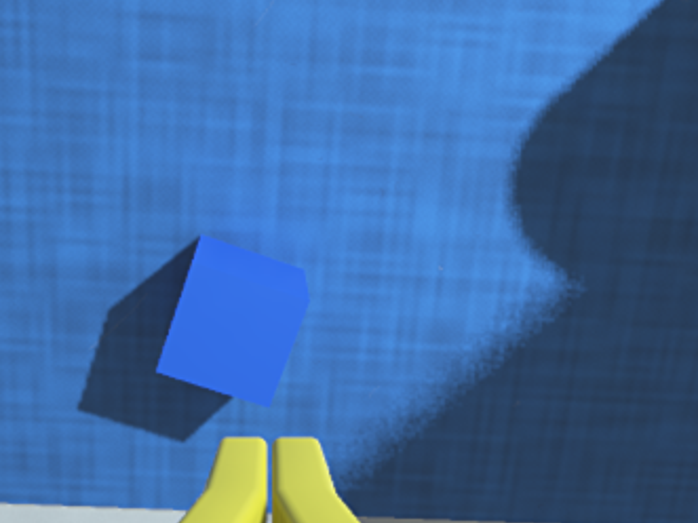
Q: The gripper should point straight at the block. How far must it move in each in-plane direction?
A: 1.1 centimeters to the left and 0.3 centimeters up
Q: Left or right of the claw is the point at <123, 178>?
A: left
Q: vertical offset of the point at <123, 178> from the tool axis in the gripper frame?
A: 4.0 centimeters up
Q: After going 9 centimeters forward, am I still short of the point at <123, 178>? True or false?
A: true
